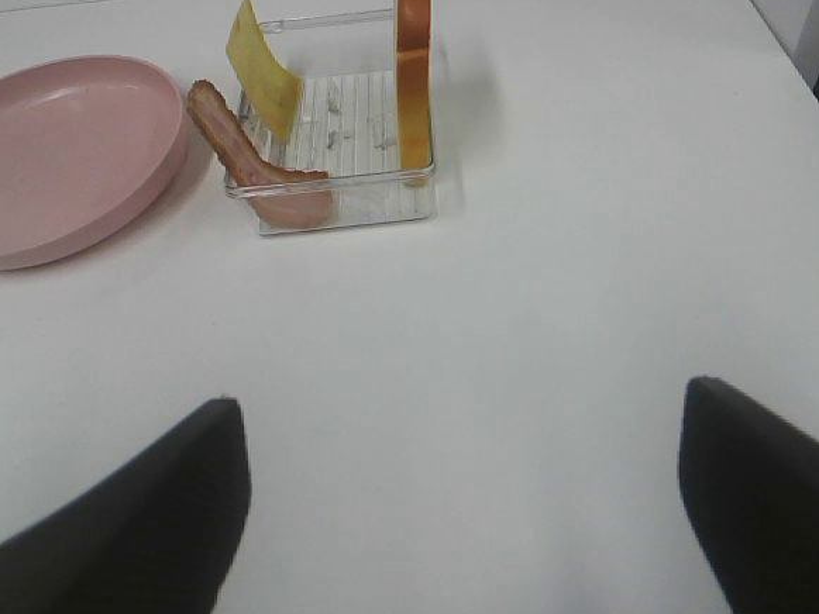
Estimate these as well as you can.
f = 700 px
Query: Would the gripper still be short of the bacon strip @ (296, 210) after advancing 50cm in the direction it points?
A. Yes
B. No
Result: B
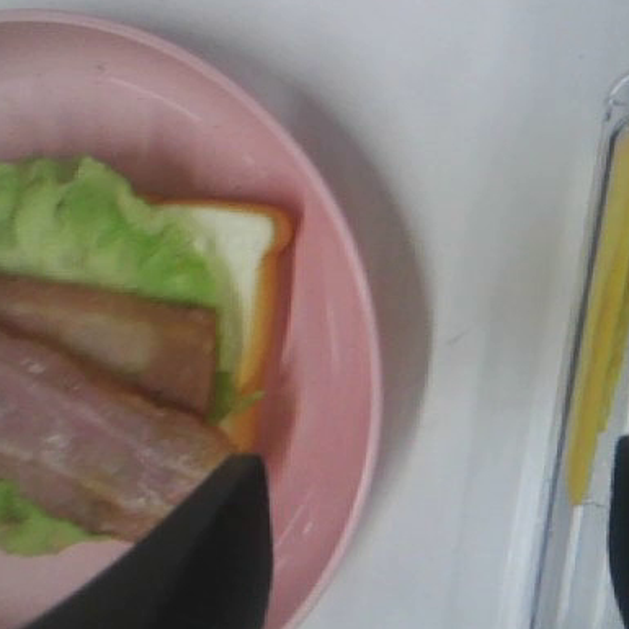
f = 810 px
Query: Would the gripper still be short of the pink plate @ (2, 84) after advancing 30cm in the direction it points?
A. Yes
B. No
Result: B
